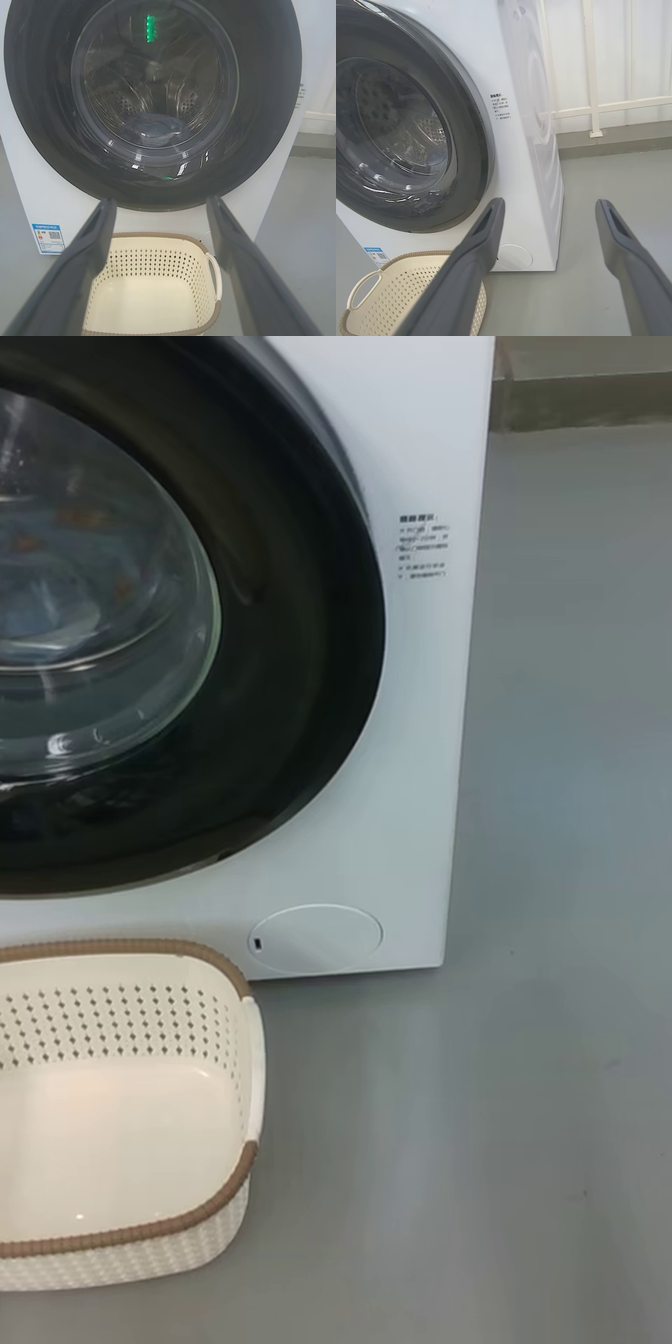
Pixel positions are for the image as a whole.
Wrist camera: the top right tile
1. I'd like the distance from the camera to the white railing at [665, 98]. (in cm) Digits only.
97.8
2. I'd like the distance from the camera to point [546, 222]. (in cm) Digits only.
52.4
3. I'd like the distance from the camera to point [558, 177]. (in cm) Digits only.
73.9
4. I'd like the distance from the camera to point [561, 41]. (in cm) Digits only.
98.3
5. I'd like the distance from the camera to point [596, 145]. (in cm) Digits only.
106.4
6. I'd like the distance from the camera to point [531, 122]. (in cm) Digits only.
47.6
